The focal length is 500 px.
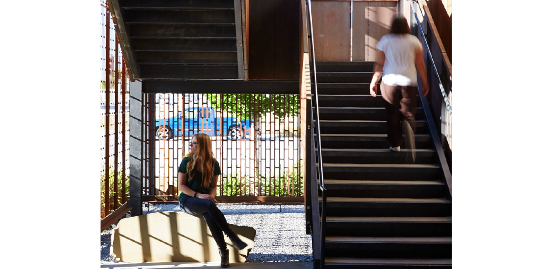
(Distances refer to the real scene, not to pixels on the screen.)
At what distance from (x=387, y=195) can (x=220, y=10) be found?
338cm

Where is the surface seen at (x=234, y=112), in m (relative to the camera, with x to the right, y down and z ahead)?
(-1.04, -0.54, 12.30)

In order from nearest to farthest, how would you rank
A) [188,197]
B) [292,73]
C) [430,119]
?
[188,197], [430,119], [292,73]

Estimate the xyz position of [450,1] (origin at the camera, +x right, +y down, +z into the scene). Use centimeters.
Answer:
(217, -167, 618)

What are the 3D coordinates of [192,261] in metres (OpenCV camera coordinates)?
(-0.93, 1.43, 5.56)

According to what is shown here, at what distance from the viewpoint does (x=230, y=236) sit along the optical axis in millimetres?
5355

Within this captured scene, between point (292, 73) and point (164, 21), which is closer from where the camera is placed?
point (164, 21)

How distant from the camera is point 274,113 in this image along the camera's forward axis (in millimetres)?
9141

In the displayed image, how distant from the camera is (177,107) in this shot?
355 inches

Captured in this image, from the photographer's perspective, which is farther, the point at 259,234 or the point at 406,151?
the point at 259,234

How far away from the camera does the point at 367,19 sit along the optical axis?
9.51 metres

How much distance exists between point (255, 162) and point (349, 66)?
9.79ft

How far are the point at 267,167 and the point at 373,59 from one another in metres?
2.91

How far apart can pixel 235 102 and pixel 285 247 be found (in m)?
5.49

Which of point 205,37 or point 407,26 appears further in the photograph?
point 205,37

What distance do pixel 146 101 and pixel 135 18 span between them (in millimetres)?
1943

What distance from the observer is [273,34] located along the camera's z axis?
830cm

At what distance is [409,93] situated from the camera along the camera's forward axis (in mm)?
5703

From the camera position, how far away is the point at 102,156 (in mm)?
7152

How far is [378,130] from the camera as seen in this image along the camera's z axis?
6.59 meters

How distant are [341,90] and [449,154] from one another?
1960mm

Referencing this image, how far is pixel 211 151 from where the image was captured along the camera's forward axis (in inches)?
215

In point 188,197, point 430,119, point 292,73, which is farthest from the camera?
point 292,73
